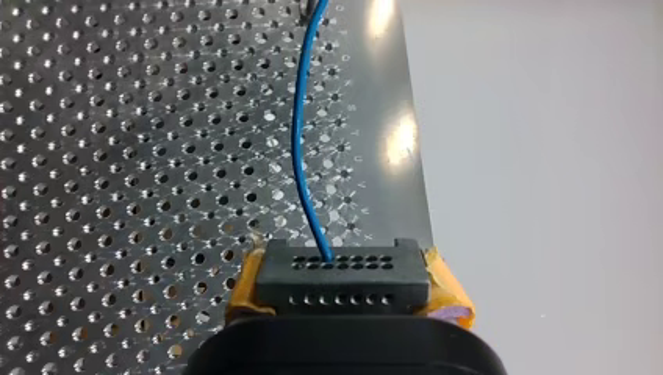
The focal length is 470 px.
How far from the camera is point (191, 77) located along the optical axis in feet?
1.138

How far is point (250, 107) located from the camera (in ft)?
1.149

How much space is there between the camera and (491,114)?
383mm

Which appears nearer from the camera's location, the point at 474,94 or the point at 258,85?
the point at 258,85

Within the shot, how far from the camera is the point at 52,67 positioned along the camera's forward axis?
1.102 feet

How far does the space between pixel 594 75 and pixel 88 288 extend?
0.428 metres

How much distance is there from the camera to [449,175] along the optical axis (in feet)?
1.219

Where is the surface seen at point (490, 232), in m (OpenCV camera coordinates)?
(0.124, 0.025, 0.374)

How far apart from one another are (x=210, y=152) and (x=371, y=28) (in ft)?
0.519

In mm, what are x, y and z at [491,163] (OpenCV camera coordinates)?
(127, -30, 379)

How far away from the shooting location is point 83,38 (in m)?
0.341

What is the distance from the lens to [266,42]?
35.8 cm

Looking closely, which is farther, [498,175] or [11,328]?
[498,175]

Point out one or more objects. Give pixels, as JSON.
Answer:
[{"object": "blue cable", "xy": [299, 133]}, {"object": "black connector", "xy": [341, 271]}]

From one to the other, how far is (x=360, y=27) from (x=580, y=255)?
10.03 inches

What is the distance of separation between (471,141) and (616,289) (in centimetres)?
17.0

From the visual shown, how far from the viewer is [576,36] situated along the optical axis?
40.1cm
